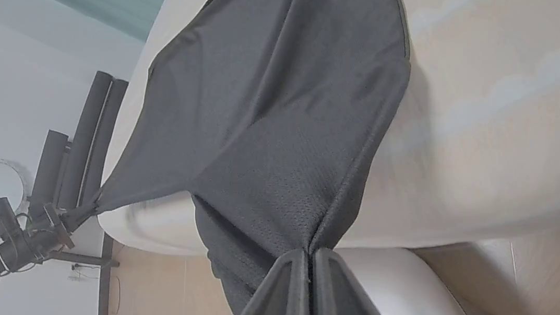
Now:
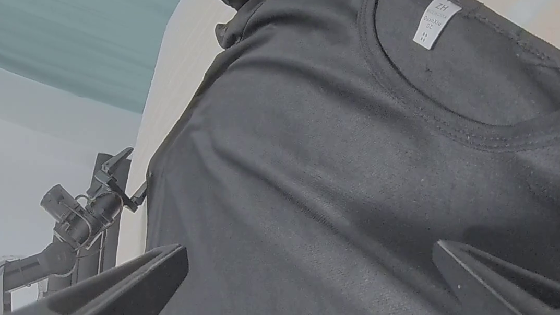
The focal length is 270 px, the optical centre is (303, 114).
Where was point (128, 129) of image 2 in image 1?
[126, 55]
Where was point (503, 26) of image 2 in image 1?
out of view
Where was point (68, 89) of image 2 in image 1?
[76, 7]
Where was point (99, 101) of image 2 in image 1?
[105, 22]
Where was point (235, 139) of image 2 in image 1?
[225, 37]
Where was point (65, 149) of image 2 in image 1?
[66, 64]
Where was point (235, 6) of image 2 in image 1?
out of view
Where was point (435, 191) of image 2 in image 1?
[318, 49]
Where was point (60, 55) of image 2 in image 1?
out of view
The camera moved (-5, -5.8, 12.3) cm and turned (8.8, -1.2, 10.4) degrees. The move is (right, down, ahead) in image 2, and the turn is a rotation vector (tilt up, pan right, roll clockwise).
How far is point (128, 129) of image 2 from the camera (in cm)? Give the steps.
In image 1: (126, 55)
Lens distortion: too large to triangulate
Depth by eye ≈ 233.3 cm
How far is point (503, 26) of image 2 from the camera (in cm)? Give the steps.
In image 1: out of view, so can't triangulate
Depth by eye ≈ 11.0 cm
